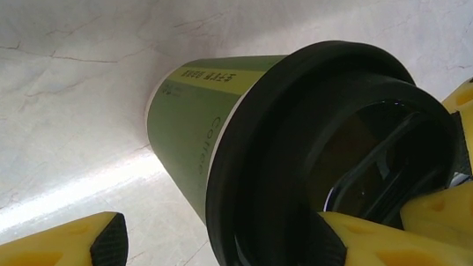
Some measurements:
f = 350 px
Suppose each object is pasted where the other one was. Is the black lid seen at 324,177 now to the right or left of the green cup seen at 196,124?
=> left
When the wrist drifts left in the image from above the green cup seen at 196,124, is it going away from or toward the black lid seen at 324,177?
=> away from
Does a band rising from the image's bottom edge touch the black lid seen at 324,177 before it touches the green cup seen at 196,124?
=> yes
